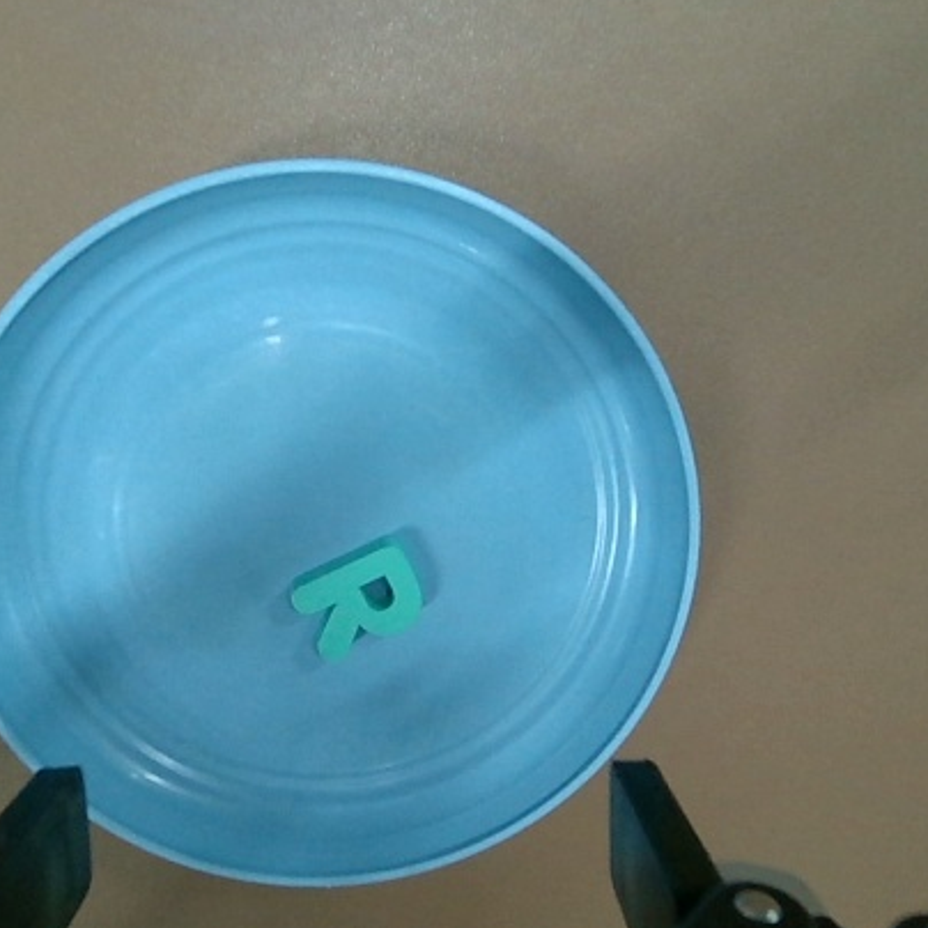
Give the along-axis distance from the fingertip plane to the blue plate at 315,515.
I'd say 8.9 cm.
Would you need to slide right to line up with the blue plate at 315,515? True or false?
False.
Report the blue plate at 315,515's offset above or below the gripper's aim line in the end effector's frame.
Move 3.2 cm up.
